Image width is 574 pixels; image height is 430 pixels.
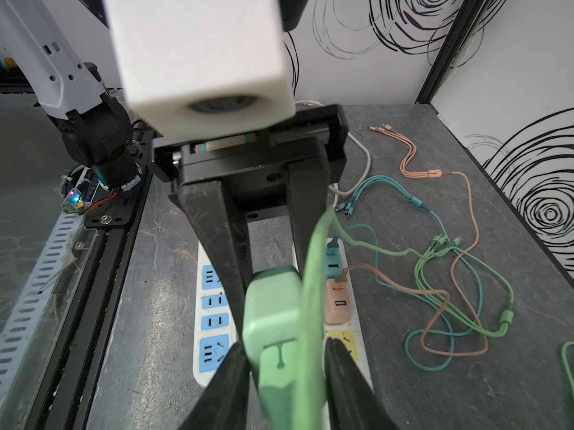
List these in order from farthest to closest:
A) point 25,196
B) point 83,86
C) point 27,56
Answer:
point 25,196, point 83,86, point 27,56

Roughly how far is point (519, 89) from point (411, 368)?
58.4 cm

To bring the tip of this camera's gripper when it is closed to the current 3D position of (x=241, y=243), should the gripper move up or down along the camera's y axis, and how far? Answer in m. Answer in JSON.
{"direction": "up", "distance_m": 0.036}

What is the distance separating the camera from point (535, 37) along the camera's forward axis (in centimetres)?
48.4

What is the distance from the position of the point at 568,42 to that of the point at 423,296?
50.9 cm

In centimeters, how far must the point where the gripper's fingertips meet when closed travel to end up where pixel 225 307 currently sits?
23.9

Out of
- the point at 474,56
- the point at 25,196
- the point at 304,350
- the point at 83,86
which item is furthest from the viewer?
the point at 474,56

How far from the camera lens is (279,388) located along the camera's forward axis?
0.065 m

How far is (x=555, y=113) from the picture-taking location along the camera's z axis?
45.7cm

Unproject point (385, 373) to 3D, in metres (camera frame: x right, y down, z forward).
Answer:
(0.125, 0.190, 0.309)

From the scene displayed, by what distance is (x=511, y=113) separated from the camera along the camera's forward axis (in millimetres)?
528

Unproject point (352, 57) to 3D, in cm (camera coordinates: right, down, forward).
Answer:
(17.3, -39.0, 63.6)

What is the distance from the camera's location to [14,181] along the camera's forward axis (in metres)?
0.429

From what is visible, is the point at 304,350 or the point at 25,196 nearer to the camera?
the point at 304,350

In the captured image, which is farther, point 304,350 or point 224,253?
point 224,253

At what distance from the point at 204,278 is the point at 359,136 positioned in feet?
1.525

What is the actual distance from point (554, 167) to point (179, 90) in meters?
0.673

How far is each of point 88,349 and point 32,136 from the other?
0.470 meters

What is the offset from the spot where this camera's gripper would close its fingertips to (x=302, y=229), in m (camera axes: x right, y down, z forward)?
(0.009, -0.044, 0.016)

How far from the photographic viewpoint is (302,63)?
2.077ft

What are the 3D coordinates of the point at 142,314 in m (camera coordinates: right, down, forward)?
(-0.197, 0.126, 0.327)

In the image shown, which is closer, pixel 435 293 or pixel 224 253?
pixel 224 253

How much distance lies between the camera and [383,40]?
2.016 feet

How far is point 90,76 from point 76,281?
0.264 metres

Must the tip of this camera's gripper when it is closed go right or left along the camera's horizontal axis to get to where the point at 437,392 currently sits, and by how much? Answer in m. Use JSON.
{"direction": "right", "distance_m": 0.188}

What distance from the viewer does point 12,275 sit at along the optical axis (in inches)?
13.31

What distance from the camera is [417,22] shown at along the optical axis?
1.951 ft
